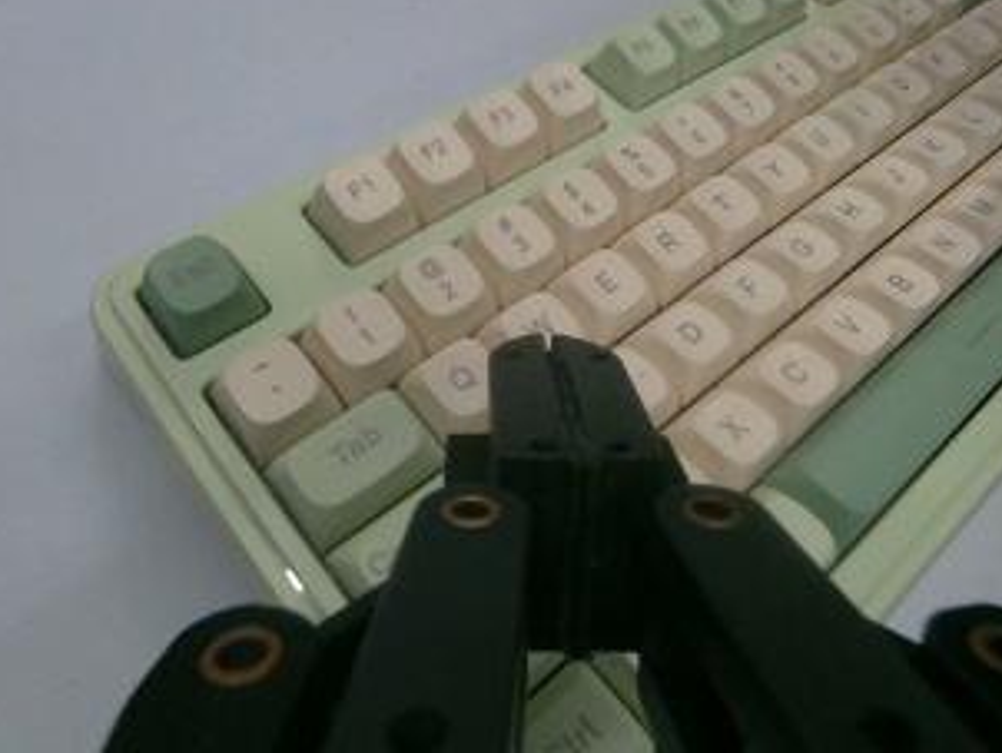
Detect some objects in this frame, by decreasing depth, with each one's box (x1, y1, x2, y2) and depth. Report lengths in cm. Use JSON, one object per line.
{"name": "black plastic part", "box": [491, 335, 683, 657], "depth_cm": 9.1}
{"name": "black plastic part", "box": [106, 607, 319, 753], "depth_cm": 6.4}
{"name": "black plastic part", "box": [325, 484, 528, 753], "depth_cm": 6.0}
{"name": "black plastic part", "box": [657, 488, 985, 753], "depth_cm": 5.7}

